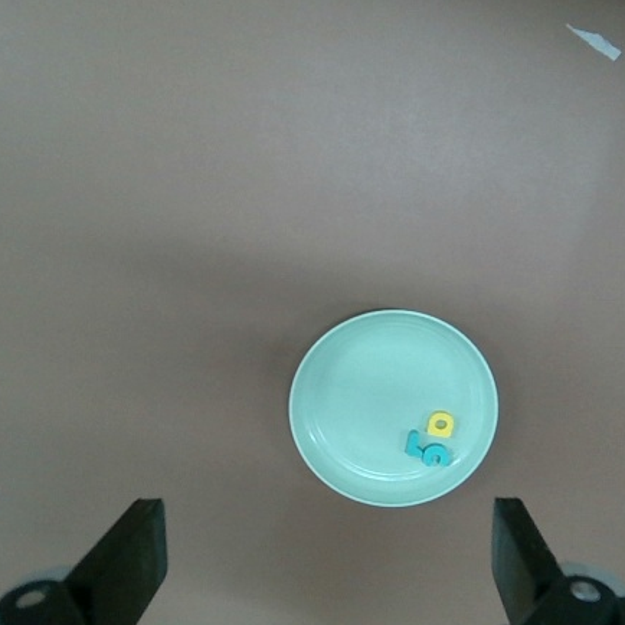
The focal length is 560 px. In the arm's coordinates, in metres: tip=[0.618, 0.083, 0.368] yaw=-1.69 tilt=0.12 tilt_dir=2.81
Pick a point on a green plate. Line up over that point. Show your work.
Green plate: pixel (340, 382)
Going straight down, the gripper lands at: (364, 283)
Error right in the picture: about -0.026 m
Error up in the picture: about -0.096 m
Picture right, in the arm's axes = (cos(yaw), sin(yaw)) = (cos(-1.69), sin(-1.69)) = (-0.119, -0.993)
Picture up, in the arm's axes = (-sin(yaw), cos(yaw)) = (0.993, -0.119)
Move = error right * picture right + error up * picture up = -0.026 * (-0.119, -0.993) + (-0.096) * (0.993, -0.119) = (-0.092, 0.037) m
New position = tip + move = (0.618, 0.083) + (-0.092, 0.037) = (0.526, 0.120) m
Distance to move = sqrt((-0.092)^2 + 0.037^2) = 0.099 m
Already lined up (within 0.02 m)? 0.099 >= 0.02, so no
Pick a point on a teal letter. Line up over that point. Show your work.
Teal letter: pixel (429, 450)
Going straight down, the gripper lands at: (364, 283)
Error right in the picture: about 0.061 m
Error up in the picture: about -0.164 m
Picture right, in the arm's axes = (cos(yaw), sin(yaw)) = (cos(-1.69), sin(-1.69)) = (-0.119, -0.993)
Picture up, in the arm's axes = (-sin(yaw), cos(yaw)) = (0.993, -0.119)
Move = error right * picture right + error up * picture up = 0.061 * (-0.119, -0.993) + (-0.164) * (0.993, -0.119) = (-0.170, -0.041) m
New position = tip + move = (0.618, 0.083) + (-0.170, -0.041) = (0.448, 0.042) m
Distance to move = sqrt((-0.170)^2 + (-0.041)^2) = 0.175 m
Already lined up (within 0.02 m)? 0.175 >= 0.02, so no
